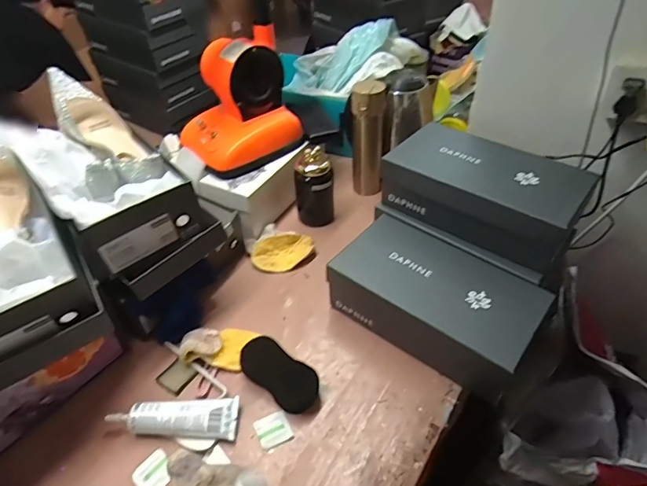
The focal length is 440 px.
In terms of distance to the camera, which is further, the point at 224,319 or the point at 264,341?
the point at 224,319

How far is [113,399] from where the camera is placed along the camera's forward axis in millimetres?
634

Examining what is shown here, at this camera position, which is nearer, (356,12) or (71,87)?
(71,87)

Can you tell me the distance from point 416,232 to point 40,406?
60.8 centimetres

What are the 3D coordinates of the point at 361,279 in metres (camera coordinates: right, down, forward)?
(0.057, 0.055, 0.661)

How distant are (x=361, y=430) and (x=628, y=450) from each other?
1.678 feet

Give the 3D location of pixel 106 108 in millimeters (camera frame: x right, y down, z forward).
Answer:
(-357, -221, 722)

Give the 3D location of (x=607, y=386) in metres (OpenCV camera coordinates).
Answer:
(0.505, 0.255, 0.782)

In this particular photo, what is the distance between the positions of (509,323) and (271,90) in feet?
1.969

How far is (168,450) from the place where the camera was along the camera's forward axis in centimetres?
58.1

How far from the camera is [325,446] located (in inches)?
22.94

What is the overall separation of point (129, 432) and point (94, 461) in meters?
0.051

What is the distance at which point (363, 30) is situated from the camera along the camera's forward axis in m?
1.019

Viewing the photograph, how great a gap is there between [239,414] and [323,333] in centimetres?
18.0

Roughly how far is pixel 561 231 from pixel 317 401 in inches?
16.47

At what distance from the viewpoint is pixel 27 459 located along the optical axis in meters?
0.570

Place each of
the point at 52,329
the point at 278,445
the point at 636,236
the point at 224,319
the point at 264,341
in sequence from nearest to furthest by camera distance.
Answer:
the point at 52,329 < the point at 278,445 < the point at 264,341 < the point at 224,319 < the point at 636,236

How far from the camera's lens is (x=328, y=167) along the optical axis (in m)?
0.842

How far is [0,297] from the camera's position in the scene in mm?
452

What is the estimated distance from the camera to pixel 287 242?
840 millimetres

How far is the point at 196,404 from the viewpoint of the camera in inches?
23.62

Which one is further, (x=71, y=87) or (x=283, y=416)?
(x=71, y=87)

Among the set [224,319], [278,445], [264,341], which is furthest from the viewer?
[224,319]
